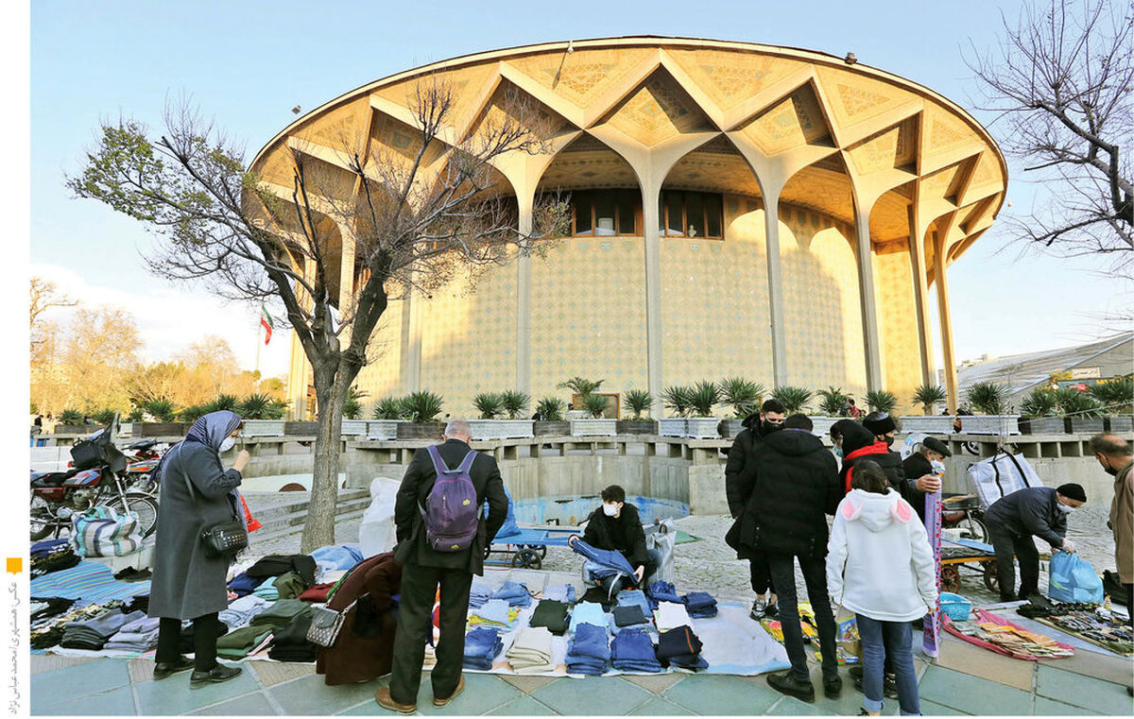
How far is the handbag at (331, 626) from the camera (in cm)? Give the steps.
Edge pixels: (356, 599), (329, 647)
True size ≈ 29.5 cm
Size in the image = √((356 − 329)² + (647 − 599)²) = 55 px
Focal length ≈ 530 px
Distance = focal length × true size ÷ size in the image = 530 × 29.5 ÷ 55 = 284.3 cm
